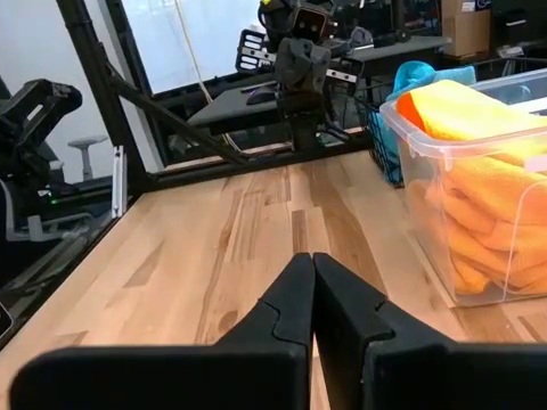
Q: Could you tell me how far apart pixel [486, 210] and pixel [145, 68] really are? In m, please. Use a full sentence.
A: The segment joining pixel [486, 210] and pixel [145, 68] has a length of 3.235 m.
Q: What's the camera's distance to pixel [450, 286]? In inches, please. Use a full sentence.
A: The range from the camera to pixel [450, 286] is 12.5 in.
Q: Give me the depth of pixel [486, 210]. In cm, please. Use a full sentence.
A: Relative to the camera, pixel [486, 210] sits at a depth of 26.8 cm.
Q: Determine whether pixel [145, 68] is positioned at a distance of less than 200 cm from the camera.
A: No
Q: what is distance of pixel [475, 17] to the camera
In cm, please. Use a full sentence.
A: The range from the camera to pixel [475, 17] is 213.4 cm.
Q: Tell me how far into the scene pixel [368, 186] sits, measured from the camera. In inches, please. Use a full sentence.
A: Looking through the camera, pixel [368, 186] is about 22.9 in away.
